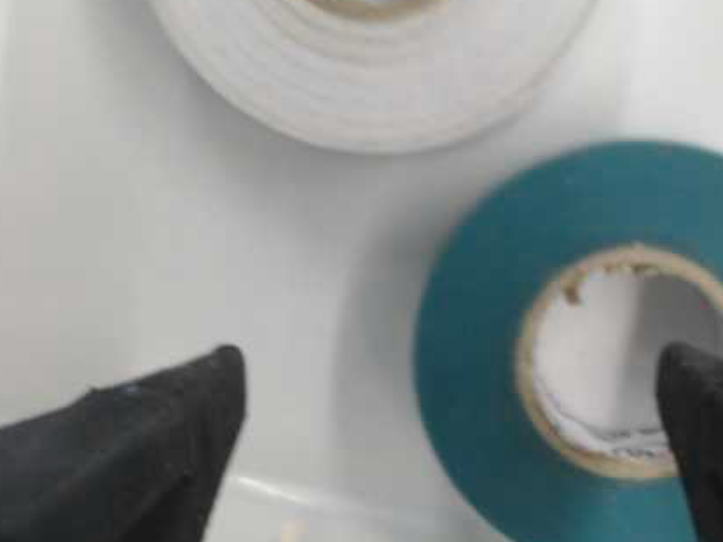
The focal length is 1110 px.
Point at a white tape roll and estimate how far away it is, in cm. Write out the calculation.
Position in the image: (420, 70)
Endpoints: (170, 34), (573, 34)
Span in pixels = 573 − 170 = 403 px
True span ≈ 6.2 cm
Depth = focal length × true span / span in pixels = 1110 × 6.2 / 403 = 17.1 cm
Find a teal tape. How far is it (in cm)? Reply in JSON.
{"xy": [680, 198], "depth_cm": 17.0}
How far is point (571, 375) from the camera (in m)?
0.197
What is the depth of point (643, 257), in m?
0.172
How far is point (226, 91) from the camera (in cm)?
17.4
